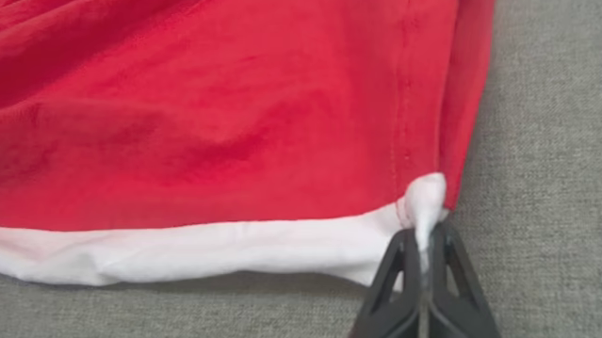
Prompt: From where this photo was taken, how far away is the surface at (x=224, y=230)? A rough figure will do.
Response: approx. 0.15 metres

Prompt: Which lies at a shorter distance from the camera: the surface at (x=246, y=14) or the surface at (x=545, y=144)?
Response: the surface at (x=545, y=144)

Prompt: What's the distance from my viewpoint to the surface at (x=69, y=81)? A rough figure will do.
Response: approx. 0.24 metres

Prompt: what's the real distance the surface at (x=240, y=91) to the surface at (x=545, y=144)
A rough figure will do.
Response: approx. 0.11 metres

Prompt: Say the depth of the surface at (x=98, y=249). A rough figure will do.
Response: approx. 0.17 metres

